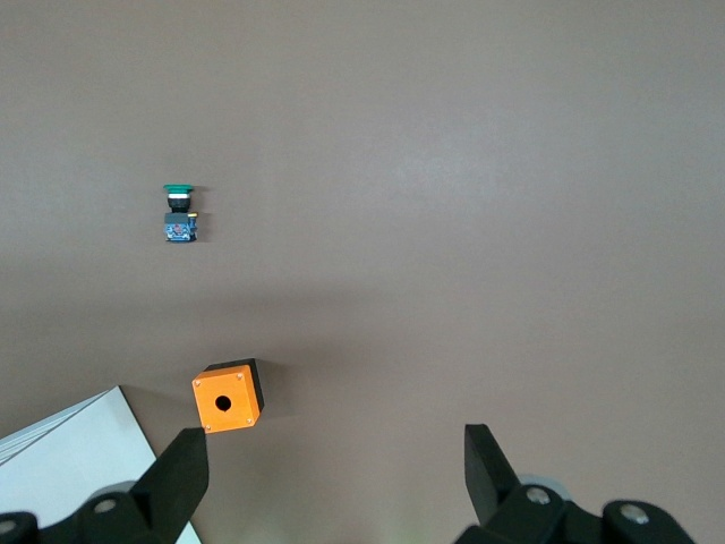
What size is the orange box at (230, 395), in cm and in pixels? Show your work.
Real span ≈ 8.7 cm
Edges: (197, 402), (261, 389)
Apparent span = √((261 - 197)² + (402 - 389)²) = 65 px
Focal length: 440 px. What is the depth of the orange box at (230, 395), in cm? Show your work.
Distance = focal length × real span / apparent span = 440 × 8.7 / 65 = 58.9 cm
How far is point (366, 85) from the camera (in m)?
0.60
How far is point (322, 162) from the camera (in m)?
0.61
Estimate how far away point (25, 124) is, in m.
0.61
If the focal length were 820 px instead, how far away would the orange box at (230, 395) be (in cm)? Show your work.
Distance = focal length × real span / apparent span = 820 × 8.7 / 65 = 109.8 cm
